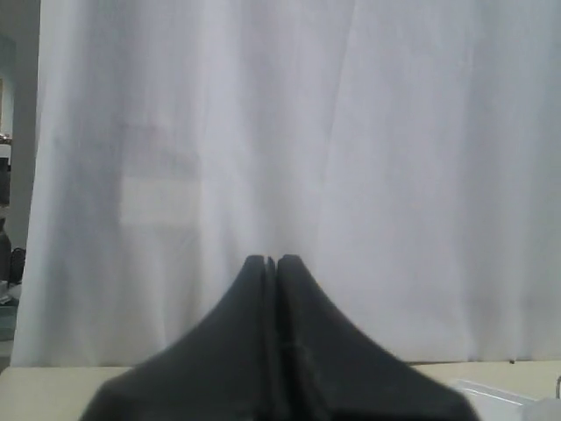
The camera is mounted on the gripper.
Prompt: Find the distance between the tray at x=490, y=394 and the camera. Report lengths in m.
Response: 0.666

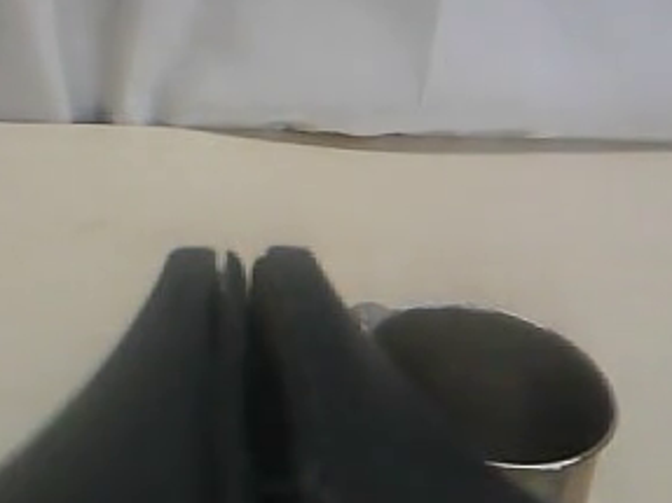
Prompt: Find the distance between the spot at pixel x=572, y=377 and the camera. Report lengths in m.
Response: 0.407

